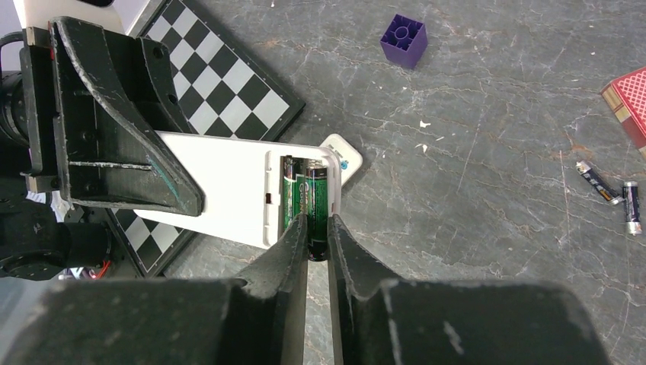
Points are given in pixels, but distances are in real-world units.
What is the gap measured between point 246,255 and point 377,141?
0.21 m

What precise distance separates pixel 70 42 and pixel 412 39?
0.27m

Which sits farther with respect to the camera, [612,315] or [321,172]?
[612,315]

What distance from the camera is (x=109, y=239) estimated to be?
0.47m

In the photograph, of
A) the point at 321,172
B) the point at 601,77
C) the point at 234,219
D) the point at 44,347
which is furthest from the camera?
the point at 601,77

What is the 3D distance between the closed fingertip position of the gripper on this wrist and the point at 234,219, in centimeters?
4.8

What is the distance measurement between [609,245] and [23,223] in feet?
1.91

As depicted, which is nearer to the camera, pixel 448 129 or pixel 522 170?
pixel 522 170

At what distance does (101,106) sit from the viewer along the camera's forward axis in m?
0.19

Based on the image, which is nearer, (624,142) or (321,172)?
(321,172)

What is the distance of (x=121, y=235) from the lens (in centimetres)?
45.7

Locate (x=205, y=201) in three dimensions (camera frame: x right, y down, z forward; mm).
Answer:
(-62, 10, 175)

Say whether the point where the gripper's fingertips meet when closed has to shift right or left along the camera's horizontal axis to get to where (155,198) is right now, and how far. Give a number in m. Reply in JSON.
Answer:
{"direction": "left", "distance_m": 0.091}

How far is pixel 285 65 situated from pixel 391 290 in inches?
16.38

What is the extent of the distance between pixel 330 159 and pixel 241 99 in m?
0.29

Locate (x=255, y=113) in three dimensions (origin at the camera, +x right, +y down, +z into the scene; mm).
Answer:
(-79, -85, 398)

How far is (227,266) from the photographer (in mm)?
405

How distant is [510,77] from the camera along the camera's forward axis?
0.32m

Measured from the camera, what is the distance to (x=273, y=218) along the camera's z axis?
0.535 feet

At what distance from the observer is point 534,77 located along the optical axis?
307 millimetres

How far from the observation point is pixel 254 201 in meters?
0.16

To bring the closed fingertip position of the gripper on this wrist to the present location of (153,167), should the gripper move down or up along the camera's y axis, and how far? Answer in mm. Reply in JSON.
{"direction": "up", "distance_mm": 25}

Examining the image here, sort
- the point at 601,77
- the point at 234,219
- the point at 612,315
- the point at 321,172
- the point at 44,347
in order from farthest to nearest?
the point at 601,77, the point at 612,315, the point at 234,219, the point at 321,172, the point at 44,347

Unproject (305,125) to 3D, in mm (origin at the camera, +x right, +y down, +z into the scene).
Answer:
(-19, -70, 393)

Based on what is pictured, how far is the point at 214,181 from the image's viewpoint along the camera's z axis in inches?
6.74

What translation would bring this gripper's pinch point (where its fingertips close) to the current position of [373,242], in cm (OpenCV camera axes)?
(5.6, 4.4, 19.2)

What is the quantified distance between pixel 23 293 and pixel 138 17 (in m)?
0.50
